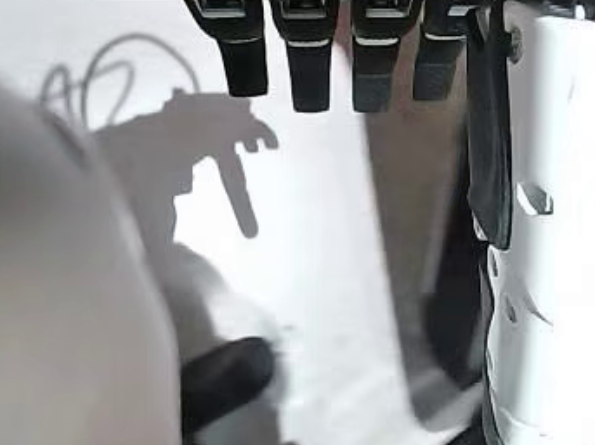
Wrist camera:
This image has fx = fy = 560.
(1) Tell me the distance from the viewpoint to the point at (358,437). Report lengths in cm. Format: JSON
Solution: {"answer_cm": 43.1}
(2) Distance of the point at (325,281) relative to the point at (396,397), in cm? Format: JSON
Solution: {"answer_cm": 9.8}
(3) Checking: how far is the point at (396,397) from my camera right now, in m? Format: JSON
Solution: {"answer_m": 0.429}
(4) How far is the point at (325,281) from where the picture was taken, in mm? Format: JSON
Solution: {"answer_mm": 438}
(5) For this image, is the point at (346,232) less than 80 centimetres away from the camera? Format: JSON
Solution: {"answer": true}
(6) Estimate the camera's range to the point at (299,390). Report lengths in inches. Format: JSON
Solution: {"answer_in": 17.0}
